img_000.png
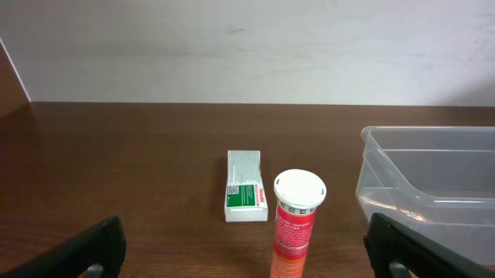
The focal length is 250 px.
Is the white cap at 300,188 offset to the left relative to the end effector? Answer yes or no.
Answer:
No
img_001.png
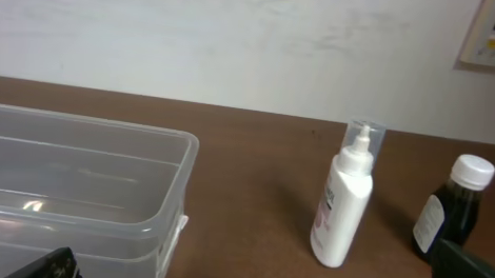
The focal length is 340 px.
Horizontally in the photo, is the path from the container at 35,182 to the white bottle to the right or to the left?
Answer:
Right
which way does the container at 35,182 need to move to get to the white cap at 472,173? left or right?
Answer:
Right
